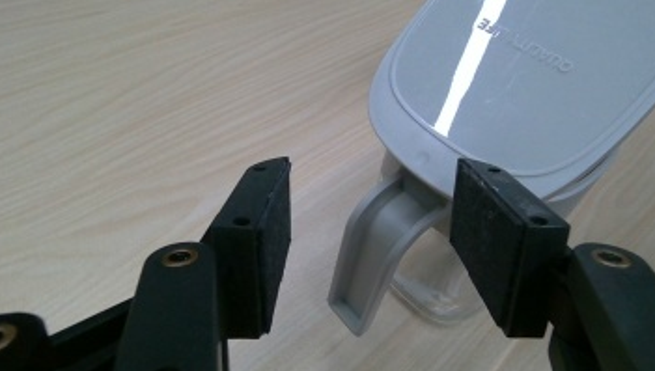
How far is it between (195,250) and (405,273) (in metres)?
0.16

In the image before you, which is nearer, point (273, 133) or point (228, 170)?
point (228, 170)

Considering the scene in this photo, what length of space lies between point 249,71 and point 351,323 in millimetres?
234

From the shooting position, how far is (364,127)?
298mm

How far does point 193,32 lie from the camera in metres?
0.37

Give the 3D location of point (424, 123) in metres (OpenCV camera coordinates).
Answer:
(0.034, -0.021, 0.140)

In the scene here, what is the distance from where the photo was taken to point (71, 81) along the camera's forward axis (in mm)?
312

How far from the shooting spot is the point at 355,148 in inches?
11.18

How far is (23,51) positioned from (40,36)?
2.4 cm

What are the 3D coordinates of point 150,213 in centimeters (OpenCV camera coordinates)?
(-10.2, 1.6, 23.8)

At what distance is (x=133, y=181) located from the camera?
9.93 inches

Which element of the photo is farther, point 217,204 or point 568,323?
point 217,204

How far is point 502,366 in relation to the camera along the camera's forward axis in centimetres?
19.1

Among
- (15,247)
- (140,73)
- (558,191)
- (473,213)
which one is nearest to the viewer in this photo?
(473,213)

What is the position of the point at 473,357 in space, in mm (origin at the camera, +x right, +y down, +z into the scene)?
(71, 84, 193)

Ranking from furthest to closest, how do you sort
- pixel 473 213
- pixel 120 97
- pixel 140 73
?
pixel 140 73 > pixel 120 97 > pixel 473 213

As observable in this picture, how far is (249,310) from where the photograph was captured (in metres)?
0.08

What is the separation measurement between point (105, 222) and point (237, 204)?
0.587 feet

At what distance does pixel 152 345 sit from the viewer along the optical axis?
56mm

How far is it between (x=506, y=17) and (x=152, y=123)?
235 millimetres

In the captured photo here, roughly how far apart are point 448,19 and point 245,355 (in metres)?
0.17

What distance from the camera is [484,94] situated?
139 millimetres

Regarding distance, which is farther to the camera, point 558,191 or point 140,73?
point 140,73
